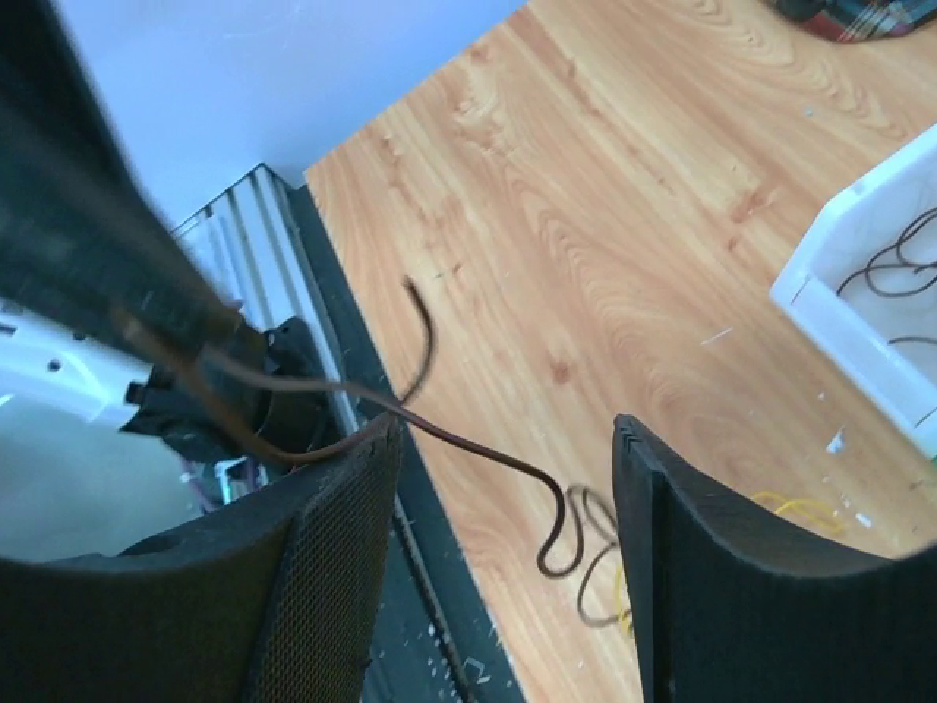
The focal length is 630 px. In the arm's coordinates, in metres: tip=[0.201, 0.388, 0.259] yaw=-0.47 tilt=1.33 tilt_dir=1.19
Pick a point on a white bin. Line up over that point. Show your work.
White bin: at (933, 387)
Going straight down, the gripper lands at: (676, 558)
Error right in the picture ≈ 0.138 m
Error up in the picture ≈ 0.067 m
Picture right, in the arm's axes = (cos(yaw), sin(yaw)) = (cos(-0.47), sin(-0.47)) = (0.892, -0.453)
Picture up, in the arm's axes = (-sin(yaw), cos(yaw)) = (0.453, 0.892)
Move = error right × picture right + error up × picture up = 0.138 × (0.892, -0.453) + 0.067 × (0.453, 0.892) = (0.153, -0.003) m
New position = tip + move = (0.201, 0.388) + (0.153, -0.003) = (0.354, 0.385) m
Length of the move = √(0.153² + (-0.003)²) = 0.153 m
Lined up to begin with (within 0.02 m)? 0.153 ≥ 0.02, so no
